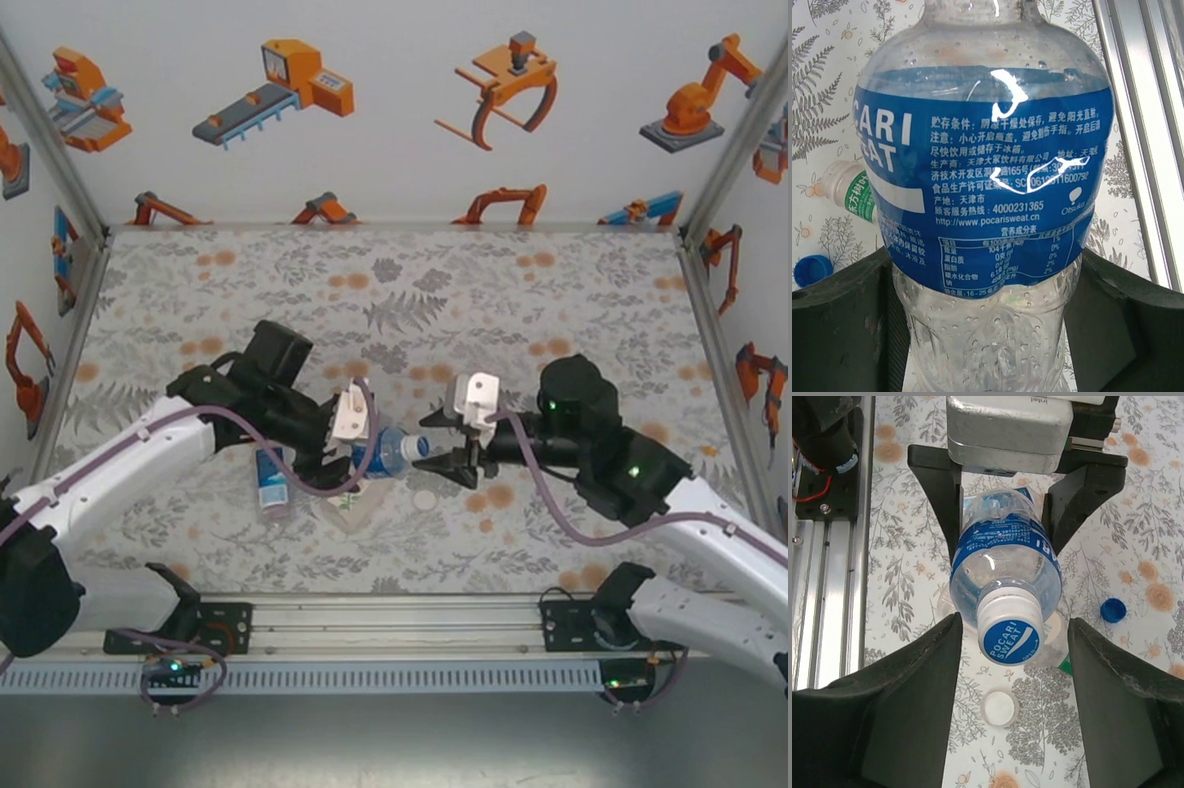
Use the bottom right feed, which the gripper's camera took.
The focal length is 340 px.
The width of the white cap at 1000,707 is 4 centimetres.
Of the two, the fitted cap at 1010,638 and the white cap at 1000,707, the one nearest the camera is the fitted cap.
